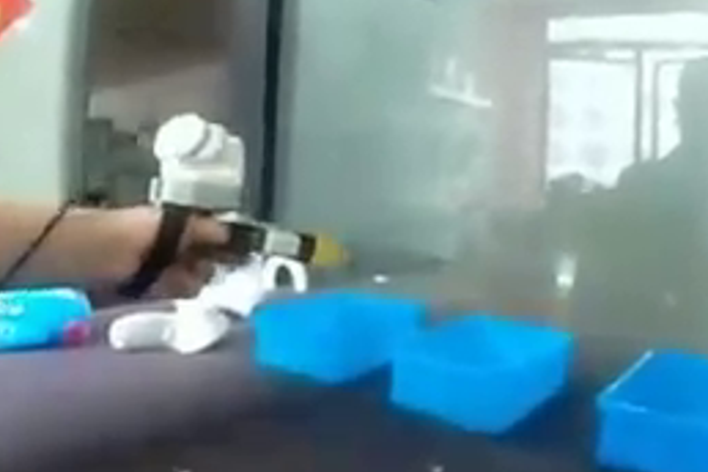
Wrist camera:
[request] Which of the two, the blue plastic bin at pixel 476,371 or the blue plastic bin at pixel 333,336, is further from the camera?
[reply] blue plastic bin at pixel 333,336
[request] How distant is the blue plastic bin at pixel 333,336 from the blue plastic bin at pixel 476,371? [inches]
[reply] 6
